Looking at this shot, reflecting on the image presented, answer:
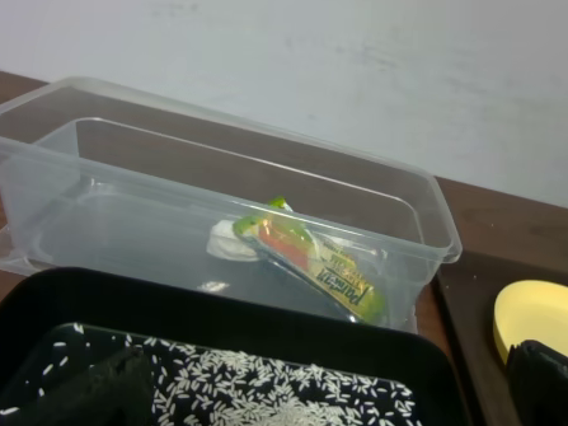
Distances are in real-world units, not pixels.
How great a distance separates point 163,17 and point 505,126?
48.5 cm

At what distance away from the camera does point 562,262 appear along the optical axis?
0.481 meters

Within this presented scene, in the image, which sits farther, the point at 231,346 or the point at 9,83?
the point at 9,83

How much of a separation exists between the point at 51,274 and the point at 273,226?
0.441 feet

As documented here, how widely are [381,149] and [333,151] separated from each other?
0.864 ft

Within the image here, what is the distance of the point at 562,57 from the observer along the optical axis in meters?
0.516

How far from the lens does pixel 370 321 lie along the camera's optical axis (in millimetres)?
295

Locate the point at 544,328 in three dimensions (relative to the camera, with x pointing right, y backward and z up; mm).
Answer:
(244, -361, -109)

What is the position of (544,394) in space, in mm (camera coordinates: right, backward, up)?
(48, -70, -34)

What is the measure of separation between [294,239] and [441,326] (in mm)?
169

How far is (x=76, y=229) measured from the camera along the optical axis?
11.29 inches

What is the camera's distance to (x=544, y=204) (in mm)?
623

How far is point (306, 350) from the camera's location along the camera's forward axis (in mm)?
279

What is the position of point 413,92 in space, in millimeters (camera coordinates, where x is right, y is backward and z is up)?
(179, -555, 166)

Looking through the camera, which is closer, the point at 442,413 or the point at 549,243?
the point at 442,413

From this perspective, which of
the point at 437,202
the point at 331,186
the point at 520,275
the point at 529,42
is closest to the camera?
the point at 437,202

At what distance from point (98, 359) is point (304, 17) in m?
0.446

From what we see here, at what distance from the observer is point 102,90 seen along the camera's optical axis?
0.360 meters

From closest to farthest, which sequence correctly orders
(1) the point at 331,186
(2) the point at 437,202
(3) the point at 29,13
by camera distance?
(2) the point at 437,202 → (1) the point at 331,186 → (3) the point at 29,13

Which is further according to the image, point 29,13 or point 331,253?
point 29,13

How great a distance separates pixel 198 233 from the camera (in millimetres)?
272

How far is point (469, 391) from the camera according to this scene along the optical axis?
0.288 metres

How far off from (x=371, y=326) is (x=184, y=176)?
0.220 metres
